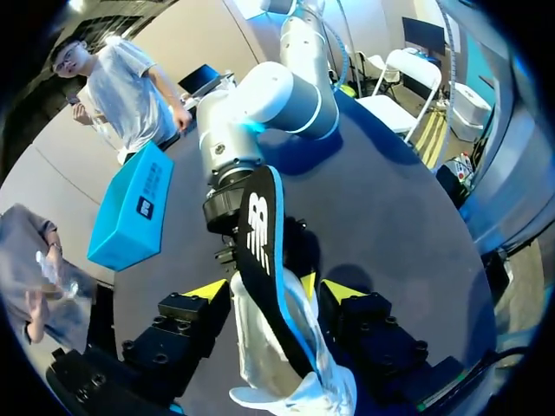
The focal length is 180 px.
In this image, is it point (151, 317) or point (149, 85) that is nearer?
point (151, 317)

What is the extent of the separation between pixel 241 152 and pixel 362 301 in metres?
0.224

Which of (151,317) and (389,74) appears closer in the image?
(151,317)

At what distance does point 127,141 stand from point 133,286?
0.726 meters

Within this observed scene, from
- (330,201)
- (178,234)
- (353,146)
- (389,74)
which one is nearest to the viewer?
(330,201)

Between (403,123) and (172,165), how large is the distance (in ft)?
3.740

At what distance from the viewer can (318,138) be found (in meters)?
0.314

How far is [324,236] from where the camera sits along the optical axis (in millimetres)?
283

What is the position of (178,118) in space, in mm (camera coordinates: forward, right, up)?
(676, -449, 433)

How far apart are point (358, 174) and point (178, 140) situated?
77.5 cm

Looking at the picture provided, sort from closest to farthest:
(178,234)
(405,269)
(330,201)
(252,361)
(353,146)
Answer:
(252,361) → (405,269) → (330,201) → (353,146) → (178,234)

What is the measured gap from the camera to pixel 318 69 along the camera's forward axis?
25.5 cm

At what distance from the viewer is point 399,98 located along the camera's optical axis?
1.431 metres

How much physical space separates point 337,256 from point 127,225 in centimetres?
44.7

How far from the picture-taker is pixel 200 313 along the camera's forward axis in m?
0.072

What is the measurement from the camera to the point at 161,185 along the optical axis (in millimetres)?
497

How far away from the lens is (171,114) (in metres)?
0.770

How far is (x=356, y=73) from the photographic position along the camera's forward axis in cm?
128.4

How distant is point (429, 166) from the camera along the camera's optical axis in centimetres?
99.2

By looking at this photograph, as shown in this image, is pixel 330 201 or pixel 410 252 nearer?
pixel 410 252

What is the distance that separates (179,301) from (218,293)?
26 mm

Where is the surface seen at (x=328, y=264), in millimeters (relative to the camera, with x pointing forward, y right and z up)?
(259, 78, -79)

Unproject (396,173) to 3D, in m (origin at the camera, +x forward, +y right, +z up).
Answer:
(0.283, 0.225, 0.072)
